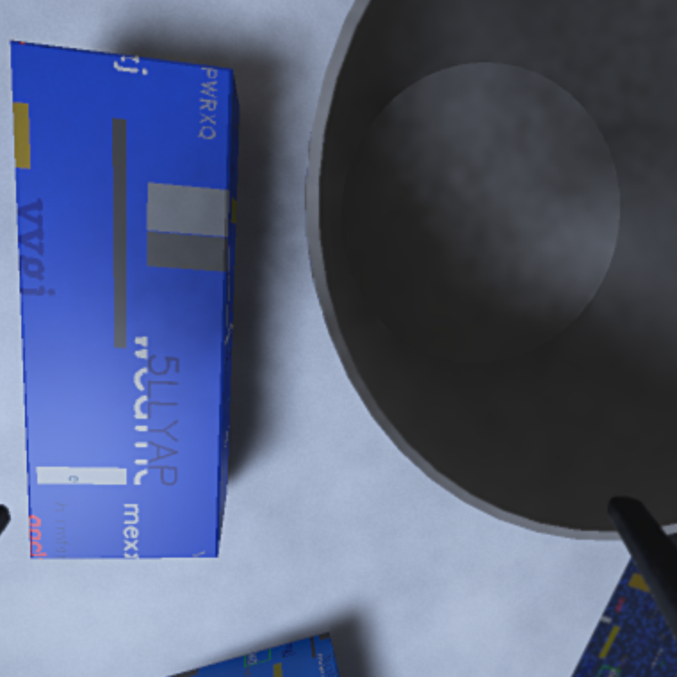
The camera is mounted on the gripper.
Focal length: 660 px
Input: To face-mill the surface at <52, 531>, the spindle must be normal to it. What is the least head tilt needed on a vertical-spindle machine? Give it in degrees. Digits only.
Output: 0
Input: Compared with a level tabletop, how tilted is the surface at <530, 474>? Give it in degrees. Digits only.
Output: 84
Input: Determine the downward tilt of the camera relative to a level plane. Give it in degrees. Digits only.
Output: 79
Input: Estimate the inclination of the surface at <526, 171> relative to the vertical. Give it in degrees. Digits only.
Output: 90
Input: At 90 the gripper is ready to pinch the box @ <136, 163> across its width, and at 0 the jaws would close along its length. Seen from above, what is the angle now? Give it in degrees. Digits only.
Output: 85
